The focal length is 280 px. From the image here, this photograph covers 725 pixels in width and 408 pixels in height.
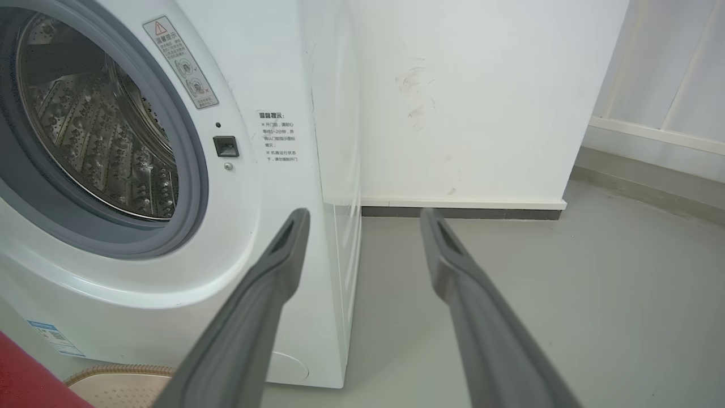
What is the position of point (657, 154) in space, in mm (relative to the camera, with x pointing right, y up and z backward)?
(1345, 211, -1210)

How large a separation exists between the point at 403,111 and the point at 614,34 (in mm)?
589

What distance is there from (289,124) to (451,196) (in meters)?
0.812

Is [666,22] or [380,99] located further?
[666,22]

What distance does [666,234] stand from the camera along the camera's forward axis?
0.880 m

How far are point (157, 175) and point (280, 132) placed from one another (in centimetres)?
59.4

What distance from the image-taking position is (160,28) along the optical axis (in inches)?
9.45

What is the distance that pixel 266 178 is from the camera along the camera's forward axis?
28.8 cm

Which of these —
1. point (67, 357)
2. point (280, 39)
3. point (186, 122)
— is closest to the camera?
point (280, 39)

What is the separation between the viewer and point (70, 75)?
0.513 metres

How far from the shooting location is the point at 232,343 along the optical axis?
64 millimetres

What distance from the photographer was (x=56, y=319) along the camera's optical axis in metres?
0.473

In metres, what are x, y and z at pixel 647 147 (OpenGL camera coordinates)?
(1.310, 0.247, -1.226)

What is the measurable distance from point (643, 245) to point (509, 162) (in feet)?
1.608

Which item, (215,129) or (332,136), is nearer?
(215,129)

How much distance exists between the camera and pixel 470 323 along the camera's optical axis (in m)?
0.073

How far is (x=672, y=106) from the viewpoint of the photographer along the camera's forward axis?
1106mm

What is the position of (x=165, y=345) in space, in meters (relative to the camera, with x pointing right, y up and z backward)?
(-0.346, -0.255, -0.477)

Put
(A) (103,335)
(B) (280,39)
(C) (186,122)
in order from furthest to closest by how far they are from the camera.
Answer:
1. (A) (103,335)
2. (C) (186,122)
3. (B) (280,39)

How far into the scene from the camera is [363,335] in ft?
2.069

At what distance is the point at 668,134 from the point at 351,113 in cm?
148.3

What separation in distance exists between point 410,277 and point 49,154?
0.784m

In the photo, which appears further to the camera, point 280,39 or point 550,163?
point 550,163
